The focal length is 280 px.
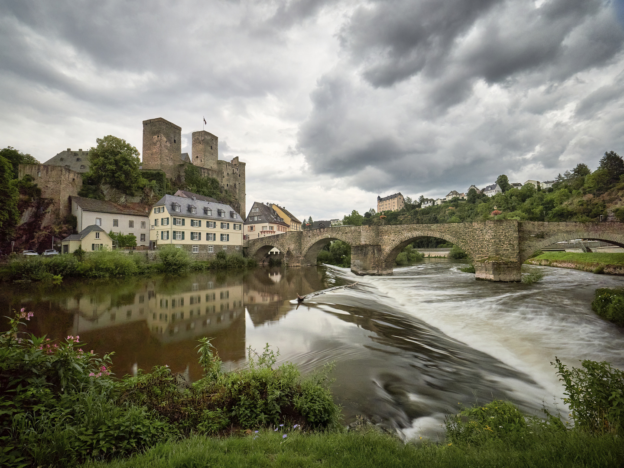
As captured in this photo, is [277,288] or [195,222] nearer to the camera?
[277,288]

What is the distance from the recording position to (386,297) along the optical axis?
14789mm

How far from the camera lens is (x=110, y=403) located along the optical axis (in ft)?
9.68

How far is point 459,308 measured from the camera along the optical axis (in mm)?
12156

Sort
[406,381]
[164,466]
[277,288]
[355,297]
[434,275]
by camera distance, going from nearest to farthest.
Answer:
[164,466] < [406,381] < [355,297] < [277,288] < [434,275]

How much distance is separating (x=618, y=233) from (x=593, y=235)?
1.40 meters

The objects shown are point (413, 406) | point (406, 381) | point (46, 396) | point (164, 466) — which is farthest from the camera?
point (406, 381)

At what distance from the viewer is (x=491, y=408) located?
11.4 feet

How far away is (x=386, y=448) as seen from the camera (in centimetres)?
269

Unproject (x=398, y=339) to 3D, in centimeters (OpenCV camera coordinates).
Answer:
(237, 286, 766)

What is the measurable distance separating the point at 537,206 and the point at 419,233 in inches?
1518

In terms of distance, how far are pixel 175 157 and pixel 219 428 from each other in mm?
49716

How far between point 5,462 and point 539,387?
301 inches

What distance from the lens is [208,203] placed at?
118 feet

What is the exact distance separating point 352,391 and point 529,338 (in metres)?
6.97

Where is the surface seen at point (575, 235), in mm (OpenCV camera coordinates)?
(16578, 96, 17703)

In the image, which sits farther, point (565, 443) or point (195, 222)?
point (195, 222)

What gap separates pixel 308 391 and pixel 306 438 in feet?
2.92

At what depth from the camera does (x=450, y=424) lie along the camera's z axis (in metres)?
3.63

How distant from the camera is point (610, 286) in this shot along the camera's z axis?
1587 centimetres

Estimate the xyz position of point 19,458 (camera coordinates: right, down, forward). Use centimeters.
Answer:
(-209, 161, 201)

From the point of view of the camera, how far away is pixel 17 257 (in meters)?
19.1

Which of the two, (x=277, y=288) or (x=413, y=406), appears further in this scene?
(x=277, y=288)
